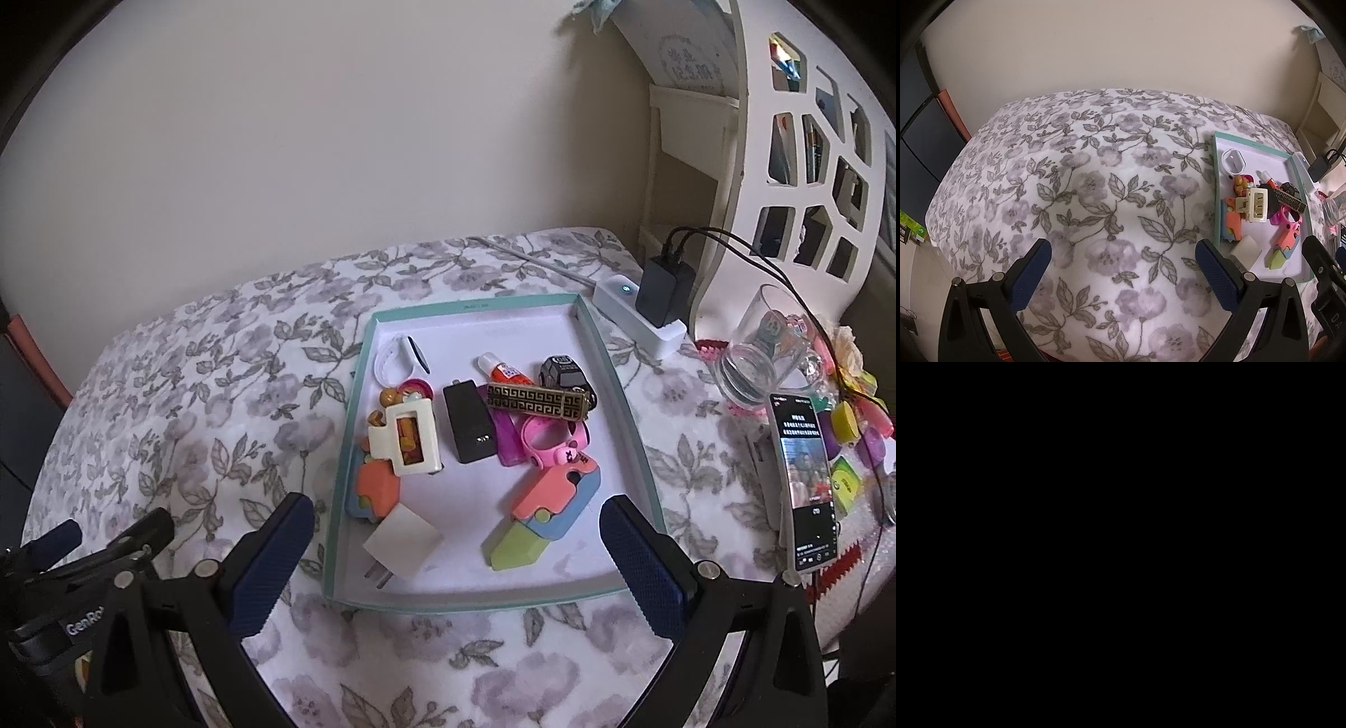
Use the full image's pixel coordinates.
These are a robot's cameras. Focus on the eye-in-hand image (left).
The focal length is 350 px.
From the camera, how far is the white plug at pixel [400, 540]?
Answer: 0.21 meters.
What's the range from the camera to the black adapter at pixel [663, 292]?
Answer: 0.27 meters.
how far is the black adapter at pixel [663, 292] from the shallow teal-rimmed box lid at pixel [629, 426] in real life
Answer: 0.14 meters.
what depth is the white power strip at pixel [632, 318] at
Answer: 0.32 meters.
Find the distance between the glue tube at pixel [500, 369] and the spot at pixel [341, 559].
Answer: 0.20 meters.
